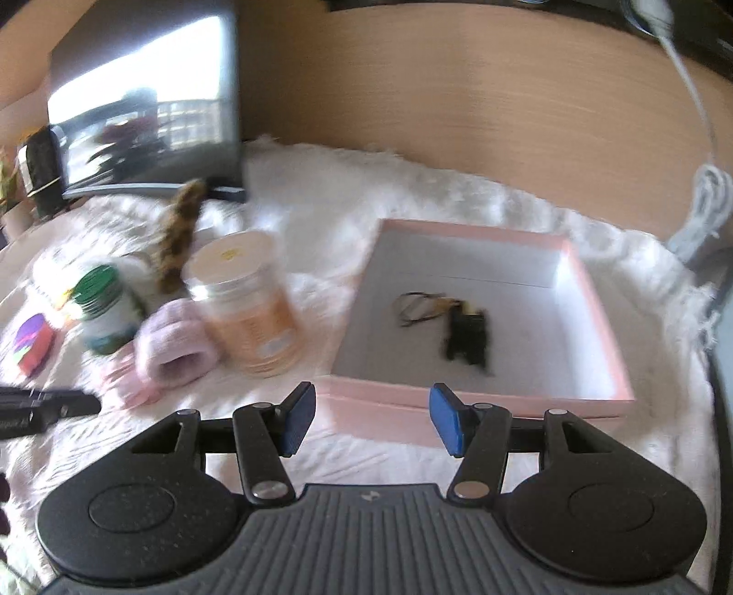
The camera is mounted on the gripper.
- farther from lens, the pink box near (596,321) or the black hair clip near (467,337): black hair clip
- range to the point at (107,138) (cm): 42.5
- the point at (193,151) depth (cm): 35.1
